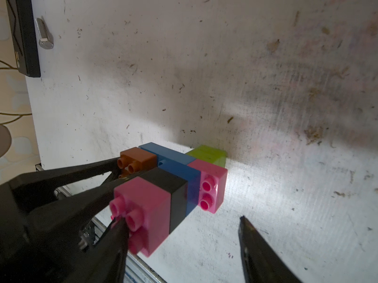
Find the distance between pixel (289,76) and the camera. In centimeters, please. Estimated at 13.5cm.
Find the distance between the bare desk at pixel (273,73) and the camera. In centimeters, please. Estimated at 14.0cm.
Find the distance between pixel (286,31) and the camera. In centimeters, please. Estimated at 12.9cm.
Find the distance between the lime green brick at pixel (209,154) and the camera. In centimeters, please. Estimated at 17.2cm.
